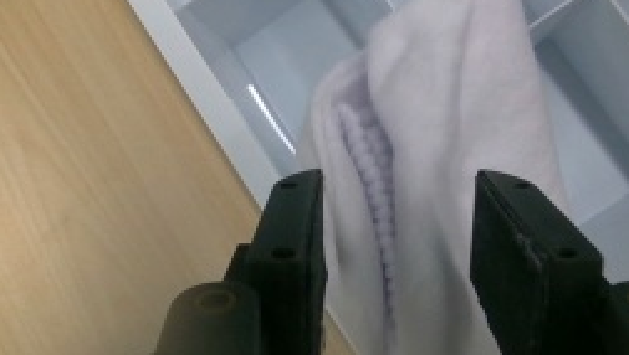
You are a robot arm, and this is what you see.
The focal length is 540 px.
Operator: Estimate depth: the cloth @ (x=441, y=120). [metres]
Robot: 0.140
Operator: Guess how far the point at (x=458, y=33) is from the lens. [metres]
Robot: 0.145
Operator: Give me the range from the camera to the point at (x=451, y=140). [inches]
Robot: 5.4
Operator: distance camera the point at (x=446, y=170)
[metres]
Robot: 0.133
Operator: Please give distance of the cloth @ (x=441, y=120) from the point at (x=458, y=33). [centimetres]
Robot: 2.5
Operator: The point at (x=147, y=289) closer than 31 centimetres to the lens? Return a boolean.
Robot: true
